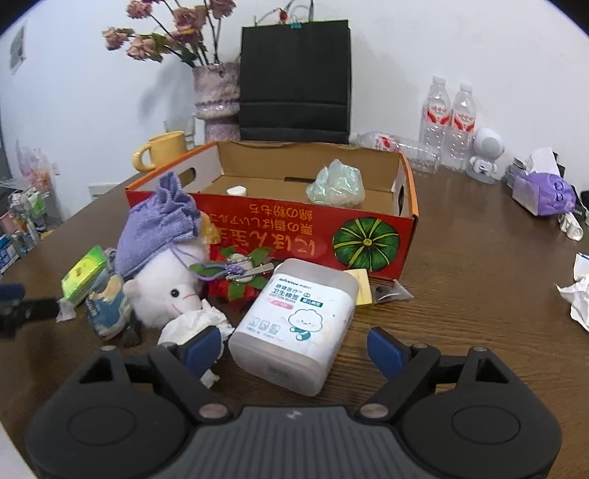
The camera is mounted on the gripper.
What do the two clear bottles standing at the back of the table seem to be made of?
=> They seem to be made of clear plastic.
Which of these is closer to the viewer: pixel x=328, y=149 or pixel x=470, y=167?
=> pixel x=328, y=149
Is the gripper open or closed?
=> The gripper is open, with its two blue-padded fingers apart.
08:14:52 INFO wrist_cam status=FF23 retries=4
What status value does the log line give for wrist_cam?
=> The log line gives the status as FF23.
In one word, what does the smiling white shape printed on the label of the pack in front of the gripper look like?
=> Cloud
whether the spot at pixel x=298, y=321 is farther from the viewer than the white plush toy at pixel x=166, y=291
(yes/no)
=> no
